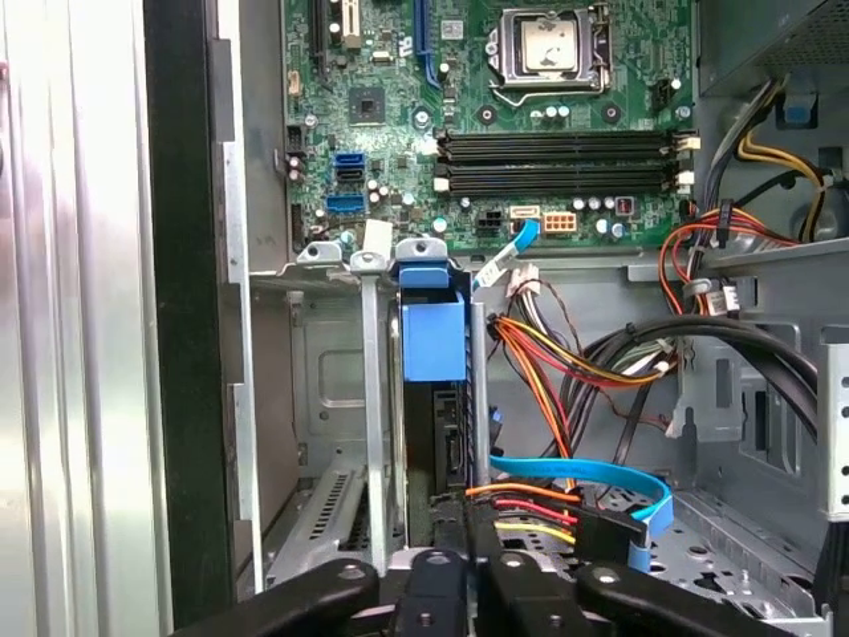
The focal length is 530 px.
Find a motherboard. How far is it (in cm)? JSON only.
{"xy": [453, 120], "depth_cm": 31.6}
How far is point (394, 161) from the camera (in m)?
0.318
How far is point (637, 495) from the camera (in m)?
0.318
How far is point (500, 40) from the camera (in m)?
0.313
